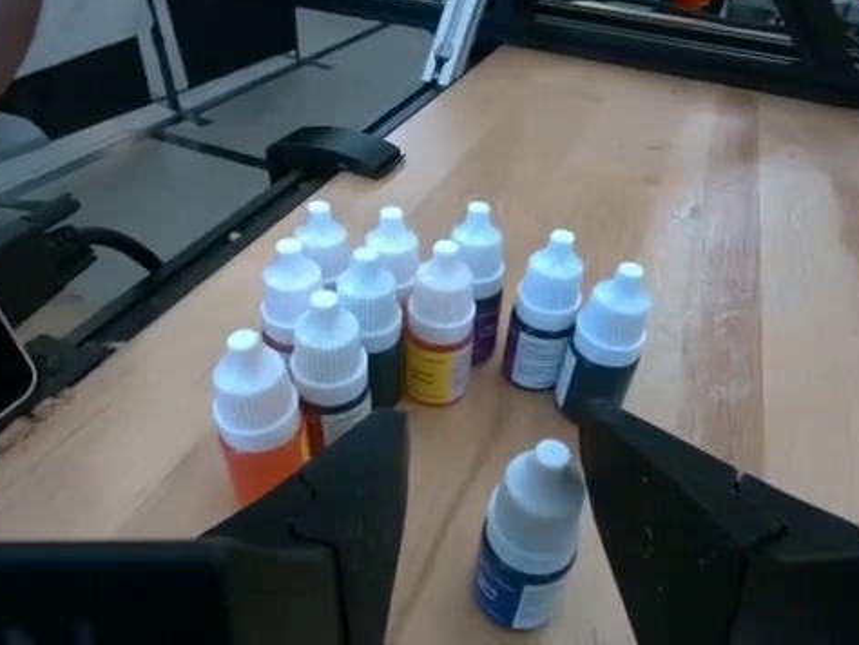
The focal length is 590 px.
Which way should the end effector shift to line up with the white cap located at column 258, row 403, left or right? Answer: From what I can see, left.
